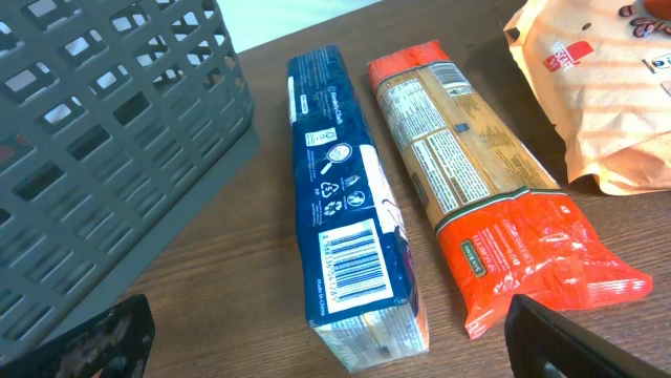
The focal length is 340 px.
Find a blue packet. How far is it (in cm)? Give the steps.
Position in the image: (346, 219)
Edges: (295, 220), (393, 196)
Size in pixels = √((393 - 295)² + (220 - 196)²) = 101 px
Physical size ≈ 5.8 cm
Depth = focal length · physical size / size in pixels = 340 · 5.8 / 101 = 19.5 cm
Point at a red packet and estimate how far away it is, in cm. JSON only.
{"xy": [473, 180], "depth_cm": 23.3}
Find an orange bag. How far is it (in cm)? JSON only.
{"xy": [598, 95], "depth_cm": 21.9}
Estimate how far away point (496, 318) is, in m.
0.194
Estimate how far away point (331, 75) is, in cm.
29.2
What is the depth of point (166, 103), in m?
0.259
